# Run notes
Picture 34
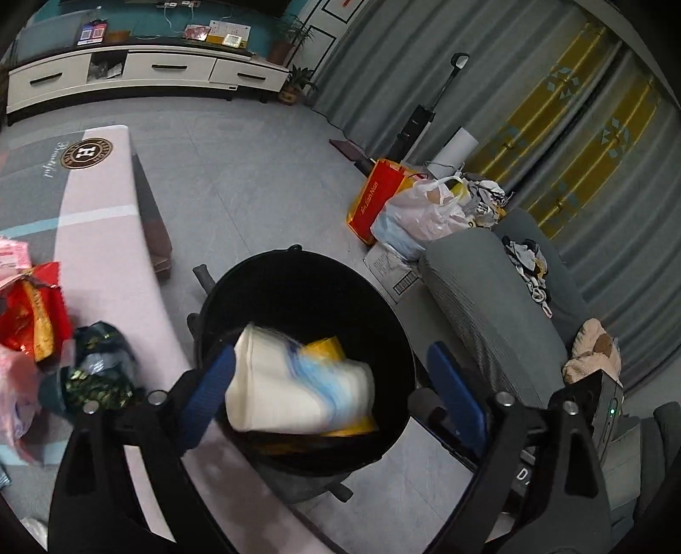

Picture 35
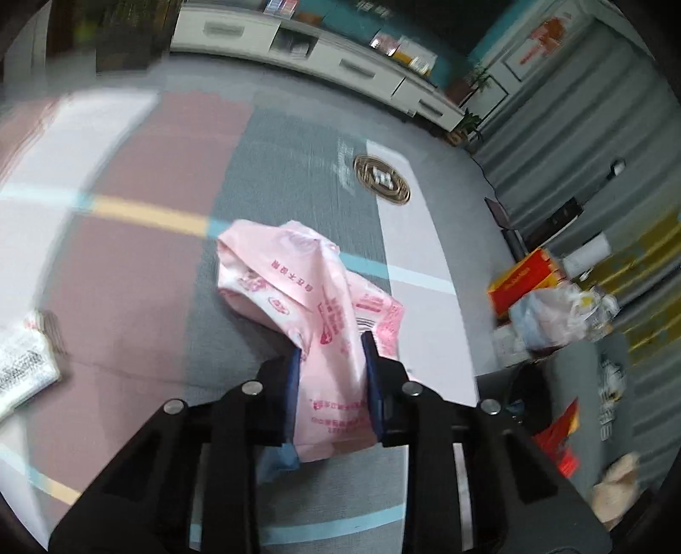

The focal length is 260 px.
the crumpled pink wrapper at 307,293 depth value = 11.9 cm
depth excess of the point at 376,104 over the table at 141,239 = 138.7 cm
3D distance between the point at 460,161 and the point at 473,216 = 72.1 cm
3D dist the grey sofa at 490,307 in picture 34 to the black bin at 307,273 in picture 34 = 49.7 cm
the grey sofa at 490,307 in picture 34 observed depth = 54.9 cm
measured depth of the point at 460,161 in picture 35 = 181.4 cm
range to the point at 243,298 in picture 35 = 12.6 cm
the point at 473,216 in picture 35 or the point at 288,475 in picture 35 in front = the point at 288,475 in picture 35
